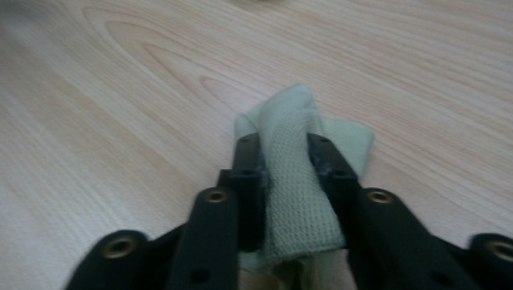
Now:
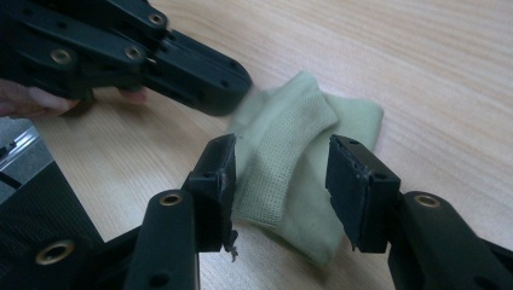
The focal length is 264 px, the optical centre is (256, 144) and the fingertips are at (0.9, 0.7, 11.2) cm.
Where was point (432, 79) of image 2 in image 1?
[418, 102]
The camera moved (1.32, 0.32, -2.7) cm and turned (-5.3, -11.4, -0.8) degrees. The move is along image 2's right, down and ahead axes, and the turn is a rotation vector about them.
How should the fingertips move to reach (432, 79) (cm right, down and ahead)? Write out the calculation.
Match in image 1: (418, 102)
Lens distortion: small
Corrected for the turn = (418, 102) rotated by (5.3, 11.4, 0.8) degrees = (507, 70)
Shift in x = 507 - 432 = 75 px
Pixels from centre = 507 - 256 = 251 px
Depth = (focal length · move right - pixels from centre · move ahead) / shift = (264 · 1.32 - 251 · (-2.7)) / 75 = (348.48 - (-677.7)) / 75 = 1026.18 / 75 = 13.7 cm
Right of the camera ≈ 9.3 cm
Down from the camera ≈ -3.4 cm
Offset = (right, down, depth) - fingertips = (9.3, -3.4, 13.7) - (0.9, 0.7, 11.2) = (8.4, -4.1, 2.5) cm
Between the fingers? no
